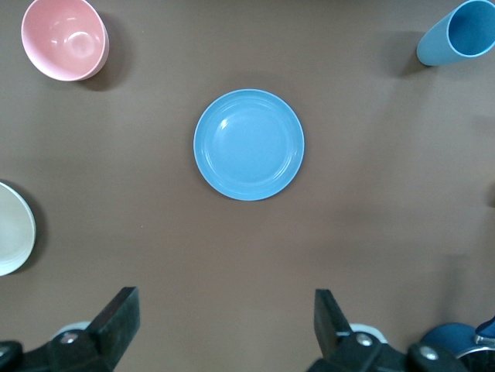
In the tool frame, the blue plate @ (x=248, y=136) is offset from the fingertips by one centimetre right, eleven centimetres up and forty centimetres forward.
